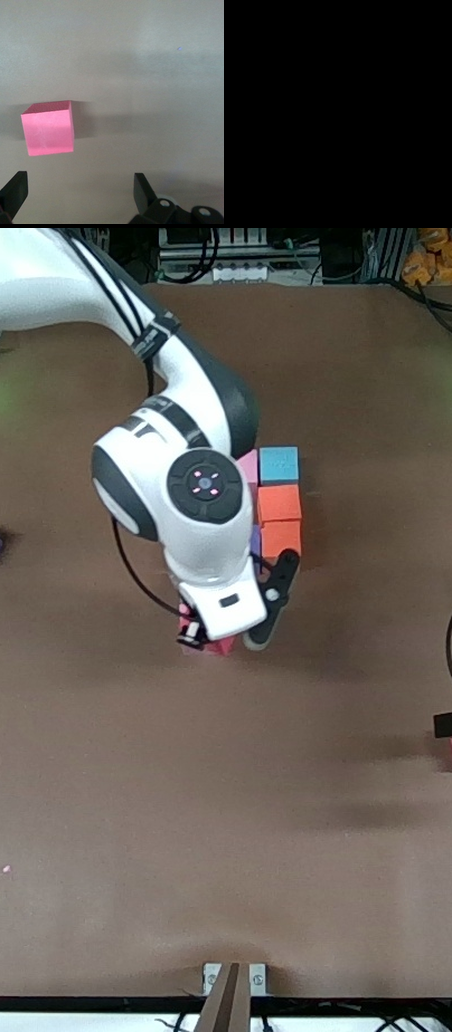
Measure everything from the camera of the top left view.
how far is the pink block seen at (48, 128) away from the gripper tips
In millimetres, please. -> 94
